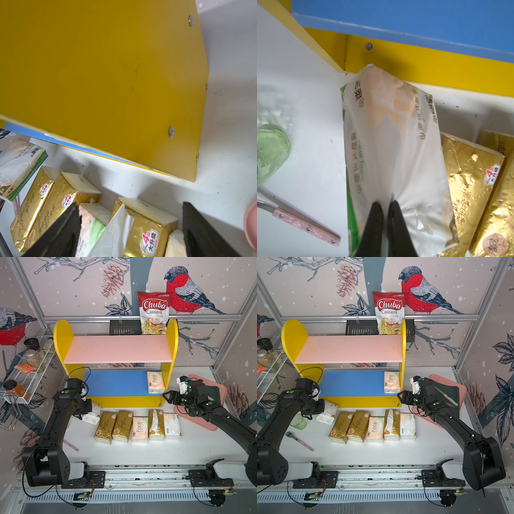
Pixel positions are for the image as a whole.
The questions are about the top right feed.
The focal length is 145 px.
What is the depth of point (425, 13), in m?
0.080
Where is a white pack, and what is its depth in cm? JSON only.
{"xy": [393, 144], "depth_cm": 9.9}
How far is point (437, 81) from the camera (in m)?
0.217
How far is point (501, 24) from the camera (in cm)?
8.4
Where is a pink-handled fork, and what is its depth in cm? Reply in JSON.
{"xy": [307, 227], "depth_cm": 23.6}
